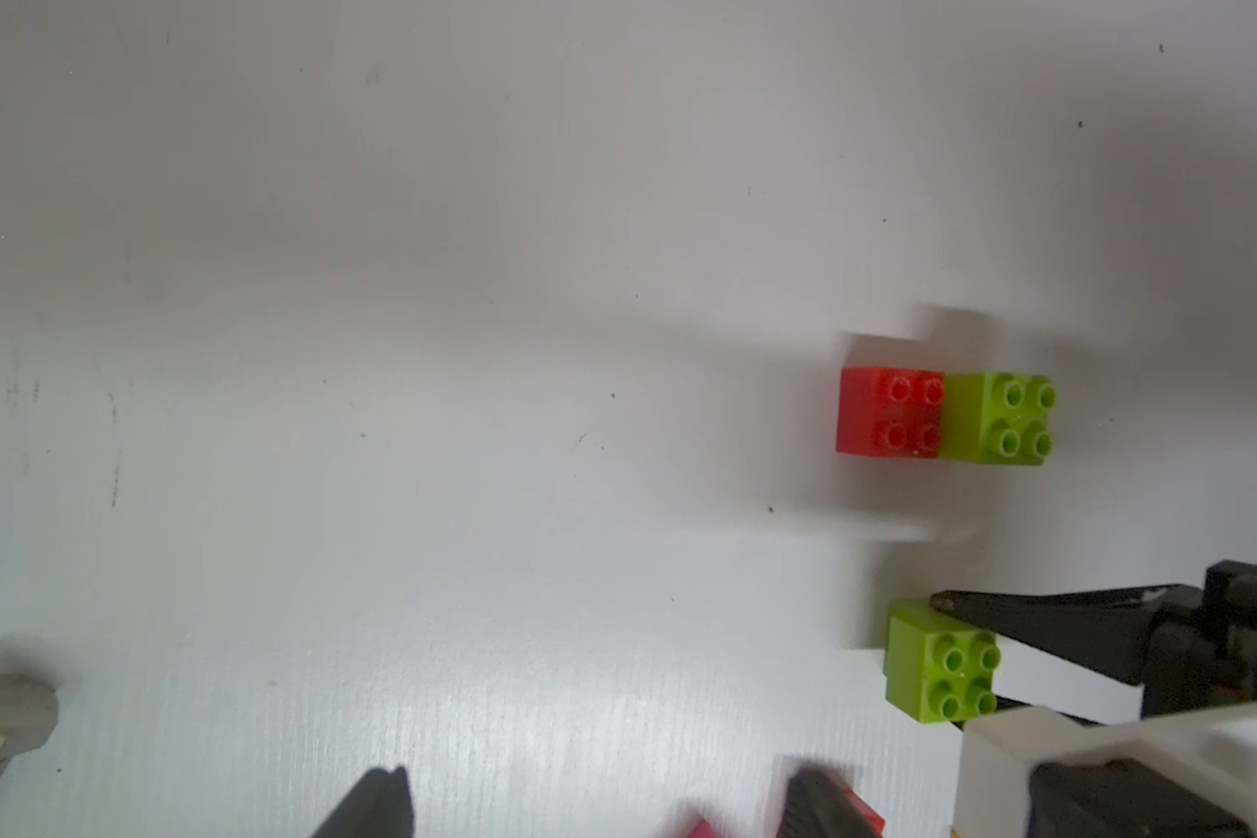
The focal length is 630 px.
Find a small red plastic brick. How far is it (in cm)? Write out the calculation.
Pixel: (893, 400)
Edge pixels: (839, 409), (940, 417)
Apparent size = √((940 − 839)² + (417 − 409)²) = 101 px
Physical size ≈ 3.9 cm
Depth = focal length × physical size / apparent size = 630 × 3.9 / 101 = 24.3 cm
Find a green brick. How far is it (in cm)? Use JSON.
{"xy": [943, 655], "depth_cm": 23.9}
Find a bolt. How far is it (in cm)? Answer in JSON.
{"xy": [5, 707], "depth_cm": 16.8}
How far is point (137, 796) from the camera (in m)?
0.191
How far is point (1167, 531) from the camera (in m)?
0.316
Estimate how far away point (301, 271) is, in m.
0.194
